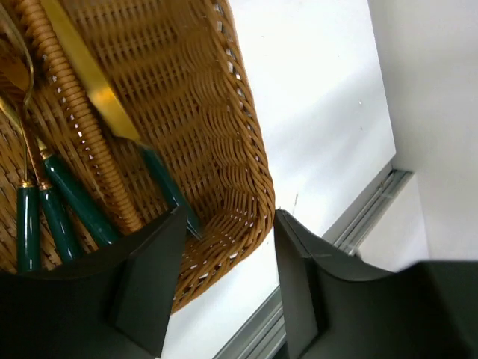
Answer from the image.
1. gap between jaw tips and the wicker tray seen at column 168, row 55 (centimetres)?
The gap is 13.8 centimetres.
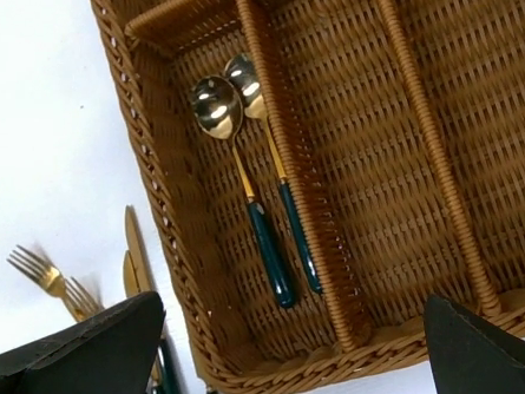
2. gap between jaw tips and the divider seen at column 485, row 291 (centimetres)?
The gap is 14.7 centimetres.
